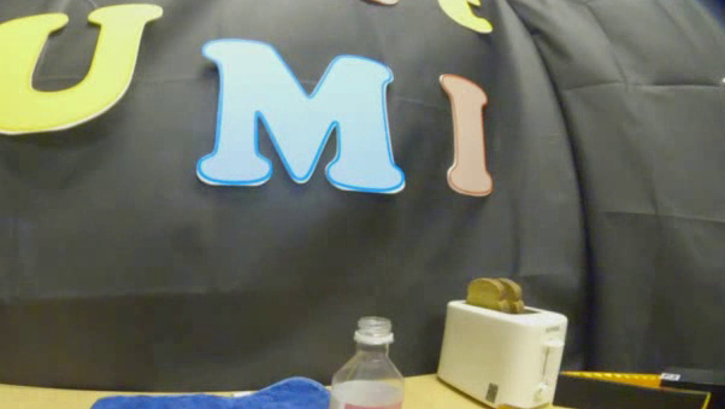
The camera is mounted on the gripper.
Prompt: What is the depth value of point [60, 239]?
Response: It's 47.6 centimeters away.

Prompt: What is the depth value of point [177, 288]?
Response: It's 55.4 centimeters away.

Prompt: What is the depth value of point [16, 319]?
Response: It's 41.2 centimeters away.

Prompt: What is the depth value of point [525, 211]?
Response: It's 88.0 centimeters away.

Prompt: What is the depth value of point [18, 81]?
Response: It's 45.3 centimeters away.

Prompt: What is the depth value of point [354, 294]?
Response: It's 68.7 centimeters away.

